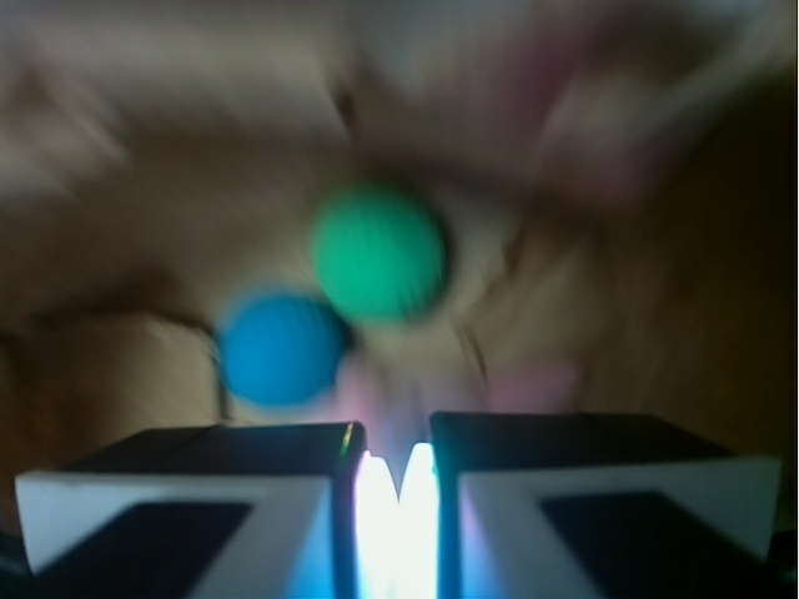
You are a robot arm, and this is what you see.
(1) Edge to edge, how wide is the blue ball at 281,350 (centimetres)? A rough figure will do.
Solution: The blue ball at 281,350: about 4cm.
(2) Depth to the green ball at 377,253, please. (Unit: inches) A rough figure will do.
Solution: Maybe 4in.
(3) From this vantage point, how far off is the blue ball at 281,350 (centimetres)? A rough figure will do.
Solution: The camera is 12cm from the blue ball at 281,350.
